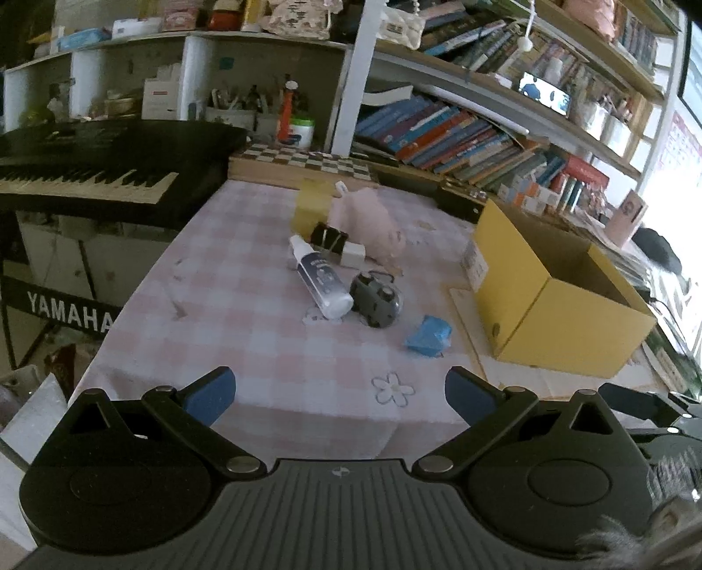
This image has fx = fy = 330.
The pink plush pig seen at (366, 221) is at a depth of 418 mm.
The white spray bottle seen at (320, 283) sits 331 mm from the camera.
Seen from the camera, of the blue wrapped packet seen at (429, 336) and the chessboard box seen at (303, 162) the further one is the chessboard box.
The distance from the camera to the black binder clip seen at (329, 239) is 399 mm.
